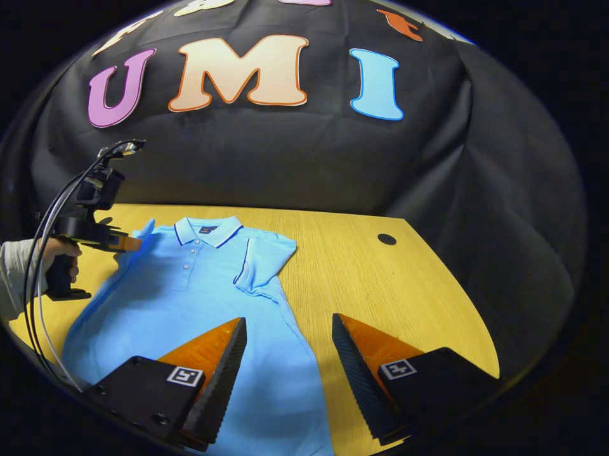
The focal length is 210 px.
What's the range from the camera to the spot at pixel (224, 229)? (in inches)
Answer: I'd say 17 in.
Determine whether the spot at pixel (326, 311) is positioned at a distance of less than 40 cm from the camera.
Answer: yes
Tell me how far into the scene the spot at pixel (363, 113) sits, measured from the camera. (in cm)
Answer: Looks like 45 cm.
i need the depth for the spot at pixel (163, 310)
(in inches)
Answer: Roughly 9 in from the viewpoint.
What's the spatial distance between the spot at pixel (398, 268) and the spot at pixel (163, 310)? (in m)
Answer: 0.47 m
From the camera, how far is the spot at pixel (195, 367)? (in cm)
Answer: About 7 cm from the camera.
